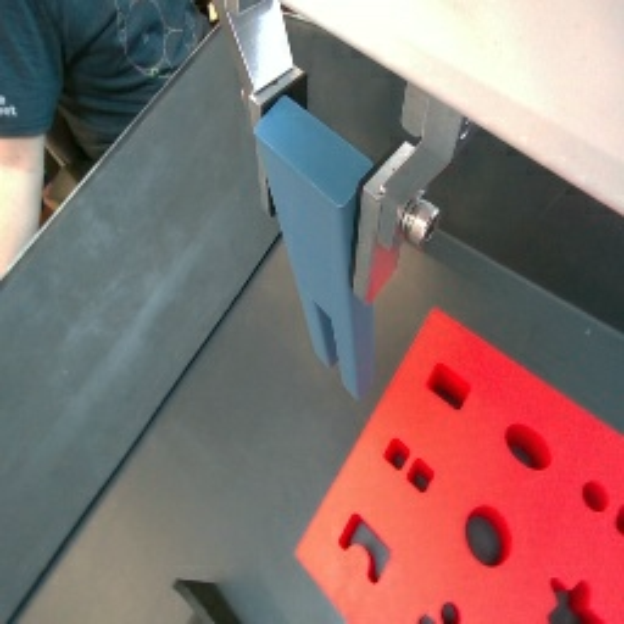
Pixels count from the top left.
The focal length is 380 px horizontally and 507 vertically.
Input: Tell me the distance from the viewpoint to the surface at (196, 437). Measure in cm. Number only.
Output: 46.4
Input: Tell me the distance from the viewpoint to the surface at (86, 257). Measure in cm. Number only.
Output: 46.0
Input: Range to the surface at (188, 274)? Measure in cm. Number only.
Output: 50.4
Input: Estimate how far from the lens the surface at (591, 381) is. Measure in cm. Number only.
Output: 38.0
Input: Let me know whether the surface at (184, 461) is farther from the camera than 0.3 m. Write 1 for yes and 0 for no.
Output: 1
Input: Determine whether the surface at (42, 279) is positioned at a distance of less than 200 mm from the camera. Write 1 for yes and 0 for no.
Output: 0
